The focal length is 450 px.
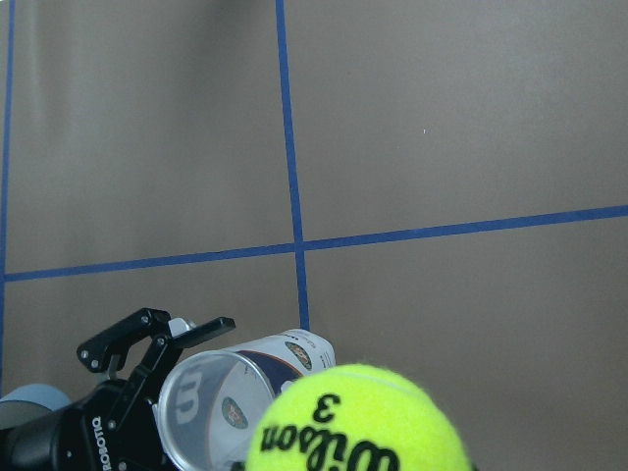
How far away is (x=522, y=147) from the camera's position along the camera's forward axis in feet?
1.464

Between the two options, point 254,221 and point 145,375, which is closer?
point 145,375

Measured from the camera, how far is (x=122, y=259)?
529 millimetres

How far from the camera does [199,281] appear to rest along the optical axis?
0.504 m

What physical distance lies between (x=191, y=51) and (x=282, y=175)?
194mm

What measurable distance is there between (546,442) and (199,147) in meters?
0.464

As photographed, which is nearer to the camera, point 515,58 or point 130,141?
point 515,58

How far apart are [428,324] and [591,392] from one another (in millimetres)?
154

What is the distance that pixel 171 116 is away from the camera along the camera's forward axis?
537 mm

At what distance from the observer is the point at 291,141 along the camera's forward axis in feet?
1.639

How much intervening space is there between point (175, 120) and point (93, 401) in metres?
0.349

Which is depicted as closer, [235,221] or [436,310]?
[436,310]

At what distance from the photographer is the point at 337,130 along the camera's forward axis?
490mm

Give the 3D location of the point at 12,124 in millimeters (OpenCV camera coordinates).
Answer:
(-394, -143, 588)

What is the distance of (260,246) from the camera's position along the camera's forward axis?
0.494m

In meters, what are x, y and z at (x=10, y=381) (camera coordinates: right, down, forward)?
(-0.366, 0.178, 0.543)

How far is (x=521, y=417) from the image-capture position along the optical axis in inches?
16.50

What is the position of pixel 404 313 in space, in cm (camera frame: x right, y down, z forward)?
(9.0, 8.0, 45.2)

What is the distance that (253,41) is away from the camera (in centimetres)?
52.4

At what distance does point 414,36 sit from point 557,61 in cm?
14.5

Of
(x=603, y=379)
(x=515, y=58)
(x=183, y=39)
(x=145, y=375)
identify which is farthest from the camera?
(x=183, y=39)

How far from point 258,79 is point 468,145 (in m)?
0.243

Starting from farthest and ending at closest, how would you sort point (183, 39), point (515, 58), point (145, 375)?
1. point (183, 39)
2. point (515, 58)
3. point (145, 375)
